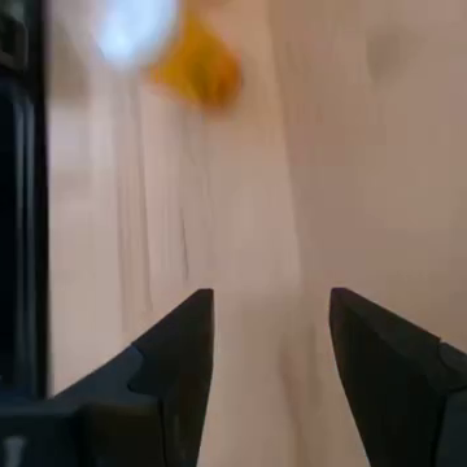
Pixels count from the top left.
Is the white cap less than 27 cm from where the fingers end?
Yes
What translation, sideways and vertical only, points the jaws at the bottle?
Left 4.5 cm and up 6.9 cm
